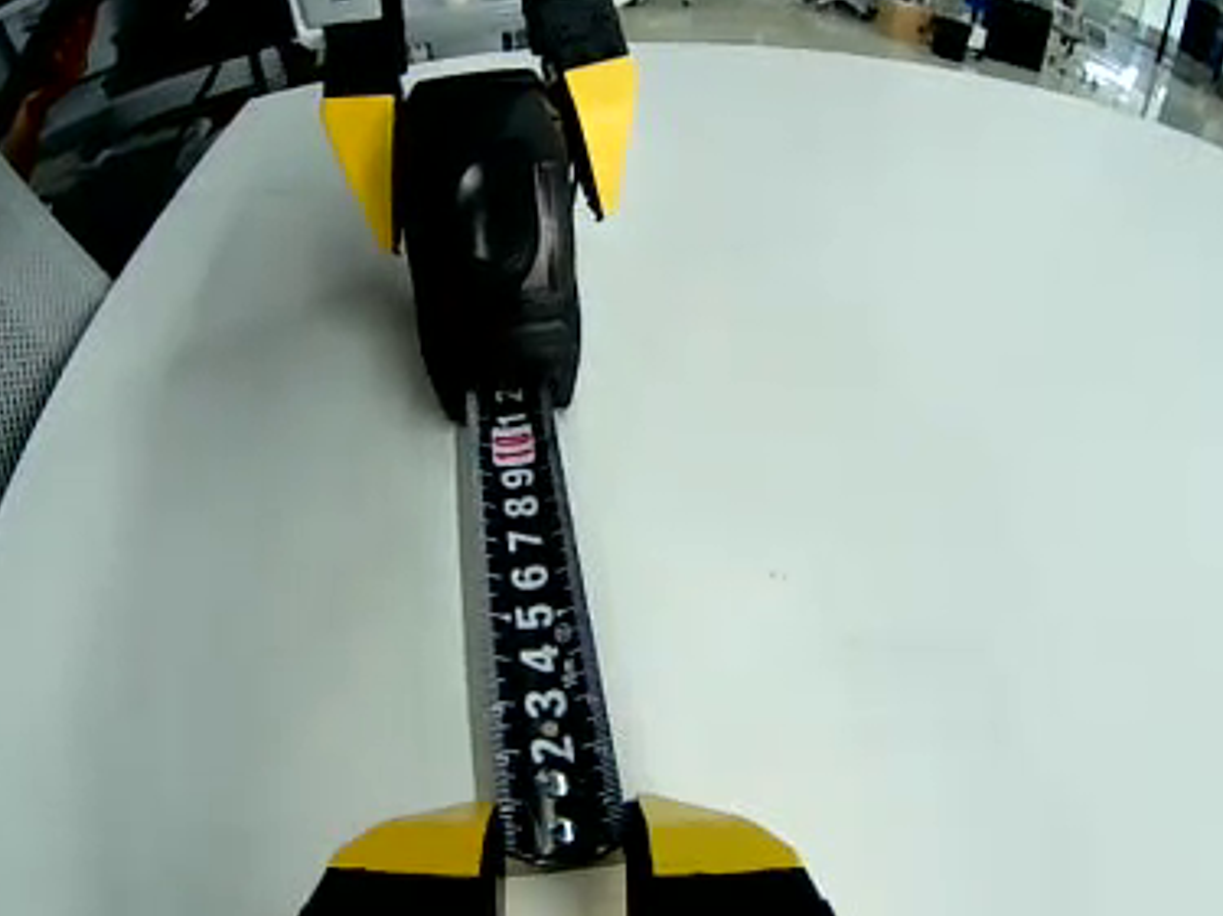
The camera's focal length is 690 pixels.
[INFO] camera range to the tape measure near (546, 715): 12.9 centimeters
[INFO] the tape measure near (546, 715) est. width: 2.3 centimeters
